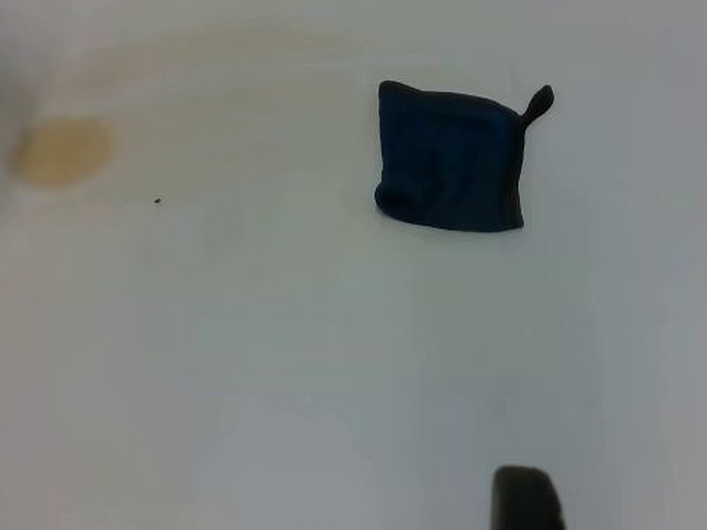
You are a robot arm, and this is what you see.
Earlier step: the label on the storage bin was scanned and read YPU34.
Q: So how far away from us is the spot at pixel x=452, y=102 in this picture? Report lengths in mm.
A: Estimated at 628mm.
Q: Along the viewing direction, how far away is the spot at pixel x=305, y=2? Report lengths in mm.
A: Estimated at 706mm.
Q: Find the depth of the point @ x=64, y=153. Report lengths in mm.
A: Its depth is about 623mm.
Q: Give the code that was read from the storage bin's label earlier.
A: The storage bin's label read YPU34.
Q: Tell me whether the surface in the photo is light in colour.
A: Yes, the surface is a whitish colour.
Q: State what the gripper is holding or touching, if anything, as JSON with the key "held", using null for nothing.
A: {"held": null}
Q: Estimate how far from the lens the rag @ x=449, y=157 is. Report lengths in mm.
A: That's 604mm.
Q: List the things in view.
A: Dark blue cloth with a loop, white surface, tan round patch, small dark speck, dark gripper tip
